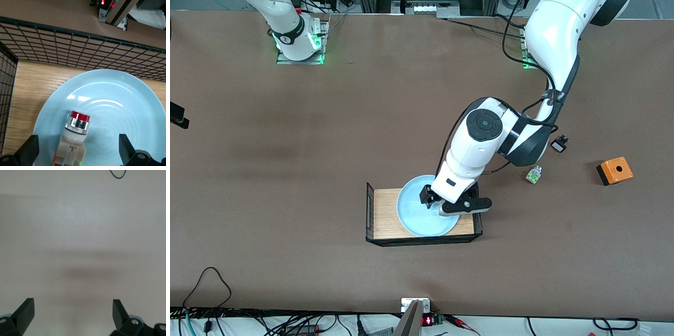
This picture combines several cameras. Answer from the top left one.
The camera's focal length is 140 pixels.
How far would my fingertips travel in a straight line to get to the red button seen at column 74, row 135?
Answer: My estimate: 0.5 in.
